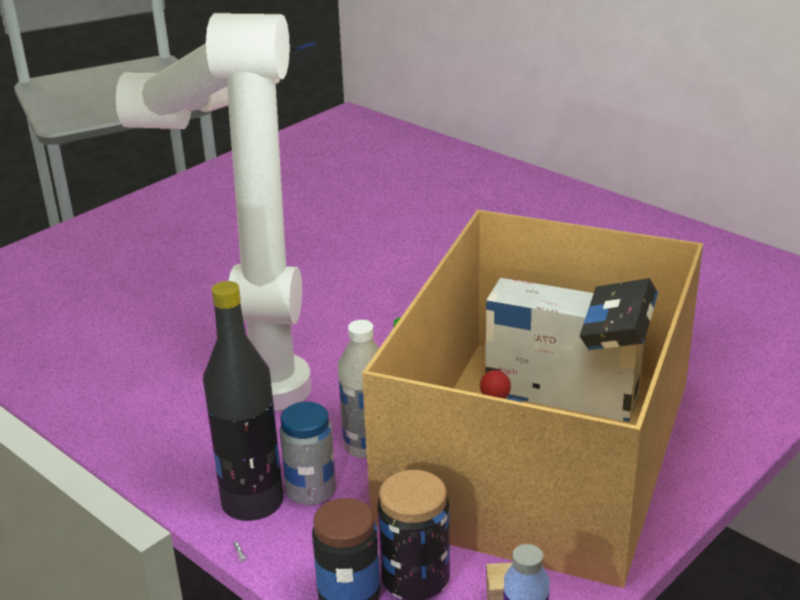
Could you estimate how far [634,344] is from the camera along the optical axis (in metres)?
1.400

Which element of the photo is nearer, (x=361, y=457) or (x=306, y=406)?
(x=306, y=406)

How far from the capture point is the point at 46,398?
1603 mm

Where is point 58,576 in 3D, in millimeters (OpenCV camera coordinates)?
(-221, 179, 753)

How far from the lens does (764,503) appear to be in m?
2.137

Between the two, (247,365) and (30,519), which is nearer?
(30,519)

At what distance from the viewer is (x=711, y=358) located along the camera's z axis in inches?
64.40

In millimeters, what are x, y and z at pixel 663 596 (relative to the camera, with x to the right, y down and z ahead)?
(471, 531, 2079)

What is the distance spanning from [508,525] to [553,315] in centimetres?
30.6

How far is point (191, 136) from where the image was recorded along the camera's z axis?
3878 millimetres

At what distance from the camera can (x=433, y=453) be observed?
4.179ft

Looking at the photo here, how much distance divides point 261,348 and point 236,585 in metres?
0.339

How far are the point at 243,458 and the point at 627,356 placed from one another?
1.630ft

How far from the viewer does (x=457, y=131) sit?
7.519ft

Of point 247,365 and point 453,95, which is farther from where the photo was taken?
point 453,95

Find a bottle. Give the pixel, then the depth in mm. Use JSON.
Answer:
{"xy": [241, 415], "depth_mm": 1299}

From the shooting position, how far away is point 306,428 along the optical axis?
1.339m

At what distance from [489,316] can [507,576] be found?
425 millimetres
